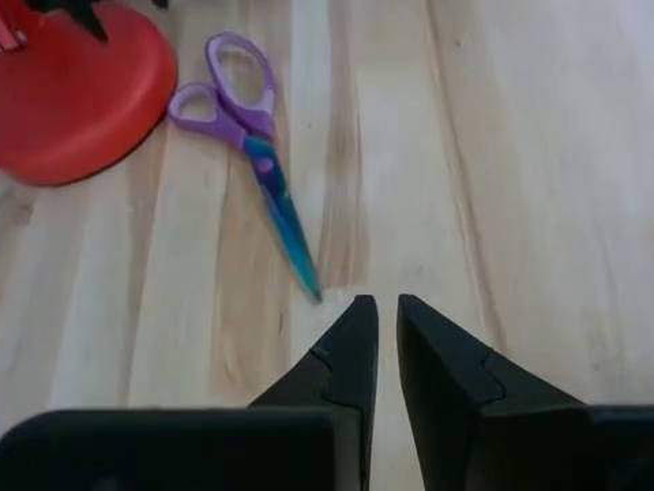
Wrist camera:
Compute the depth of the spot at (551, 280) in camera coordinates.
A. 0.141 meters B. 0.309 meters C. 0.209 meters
C. 0.209 meters
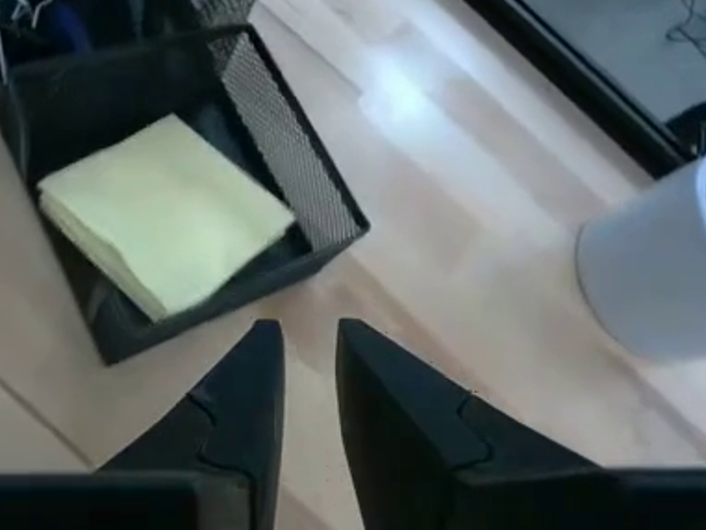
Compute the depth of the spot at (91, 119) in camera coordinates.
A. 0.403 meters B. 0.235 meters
B. 0.235 meters
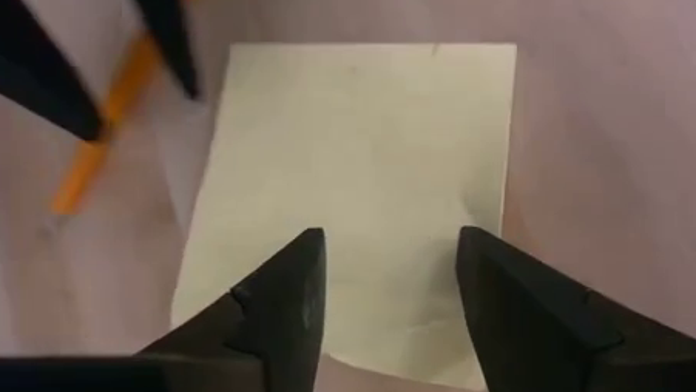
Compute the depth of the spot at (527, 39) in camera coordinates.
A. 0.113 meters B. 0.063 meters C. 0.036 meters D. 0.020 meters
A. 0.113 meters
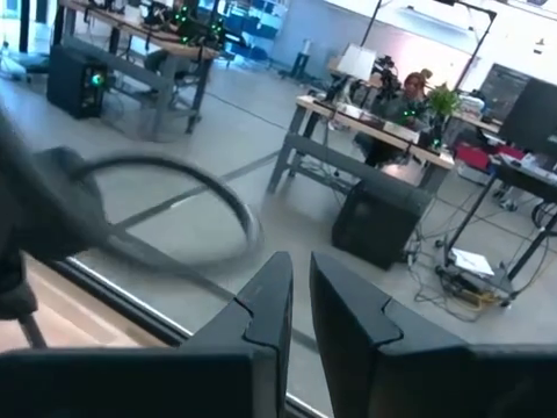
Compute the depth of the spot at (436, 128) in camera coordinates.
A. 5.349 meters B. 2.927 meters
B. 2.927 meters
